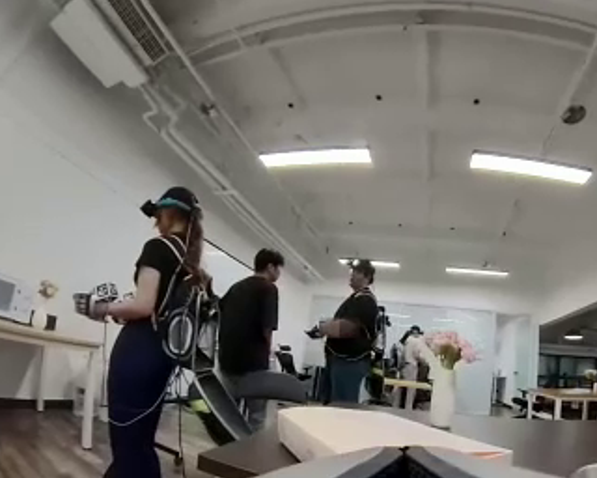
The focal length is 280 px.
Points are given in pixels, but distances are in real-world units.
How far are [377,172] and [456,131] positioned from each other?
1452 millimetres

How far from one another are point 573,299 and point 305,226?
18.591 feet

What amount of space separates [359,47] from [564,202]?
3758 mm

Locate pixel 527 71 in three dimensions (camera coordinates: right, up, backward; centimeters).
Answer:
(201.4, 181.3, -207.3)

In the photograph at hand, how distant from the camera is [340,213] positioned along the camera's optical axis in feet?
19.402

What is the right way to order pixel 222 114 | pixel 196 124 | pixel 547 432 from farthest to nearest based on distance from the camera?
pixel 196 124, pixel 222 114, pixel 547 432

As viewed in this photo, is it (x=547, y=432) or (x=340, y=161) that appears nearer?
(x=547, y=432)

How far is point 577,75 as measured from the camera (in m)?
1.614

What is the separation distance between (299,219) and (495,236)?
13.450 ft

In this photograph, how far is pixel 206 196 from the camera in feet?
14.478

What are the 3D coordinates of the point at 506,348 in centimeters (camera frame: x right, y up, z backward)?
(427.7, -221.5, -450.1)

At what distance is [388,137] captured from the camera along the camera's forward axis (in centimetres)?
366.3

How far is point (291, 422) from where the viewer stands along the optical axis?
408 millimetres

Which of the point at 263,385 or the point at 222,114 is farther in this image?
the point at 222,114

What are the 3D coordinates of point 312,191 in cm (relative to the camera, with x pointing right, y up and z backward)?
(24.0, 88.0, -542.5)

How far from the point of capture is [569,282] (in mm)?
3615

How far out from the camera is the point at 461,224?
4.888 meters

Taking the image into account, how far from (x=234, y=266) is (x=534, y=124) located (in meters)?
3.712

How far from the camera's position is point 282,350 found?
576.8 centimetres

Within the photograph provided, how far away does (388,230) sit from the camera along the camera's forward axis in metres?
6.005

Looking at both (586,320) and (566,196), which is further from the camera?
(586,320)

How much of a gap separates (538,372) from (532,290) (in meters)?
1.877

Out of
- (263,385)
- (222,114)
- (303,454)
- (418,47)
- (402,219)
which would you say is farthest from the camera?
(402,219)
